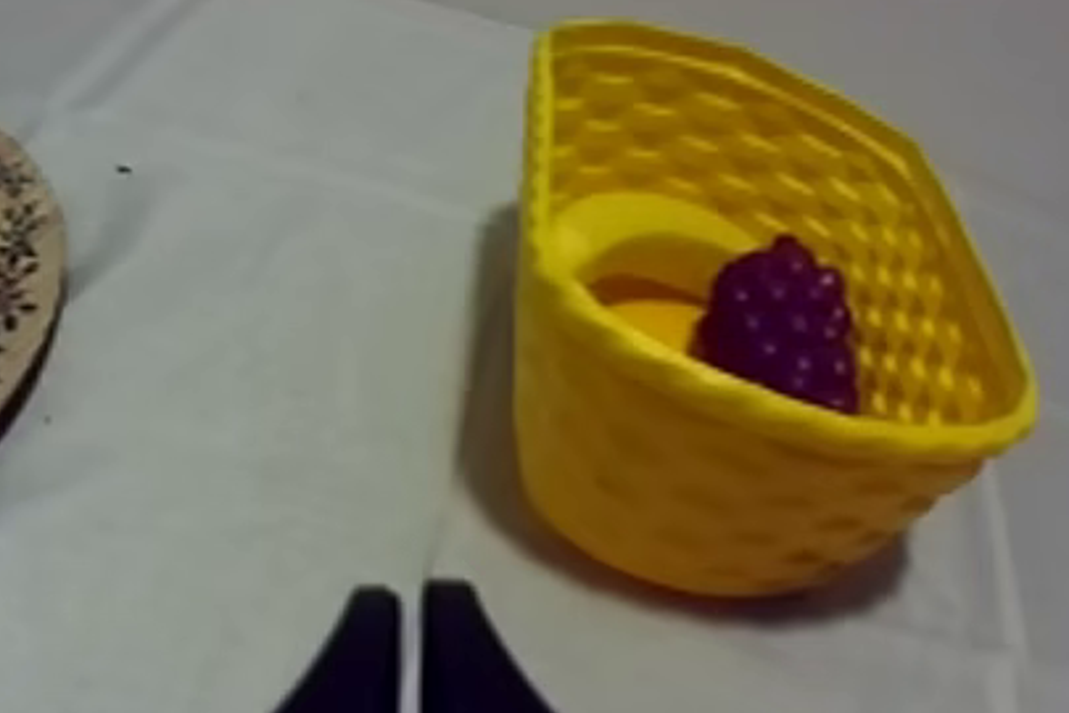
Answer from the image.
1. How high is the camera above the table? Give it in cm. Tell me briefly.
It's 26.8 centimetres up.
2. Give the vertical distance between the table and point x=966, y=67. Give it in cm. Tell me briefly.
Its height is 7.1 centimetres.
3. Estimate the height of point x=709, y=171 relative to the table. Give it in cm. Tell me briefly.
Its height is 4.7 centimetres.
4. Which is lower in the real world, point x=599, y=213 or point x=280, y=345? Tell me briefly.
Point x=280, y=345 is lower.
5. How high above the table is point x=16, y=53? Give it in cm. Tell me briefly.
Its height is 0.0 centimetres.
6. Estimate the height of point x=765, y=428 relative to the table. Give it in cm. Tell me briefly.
It's 9.7 centimetres up.
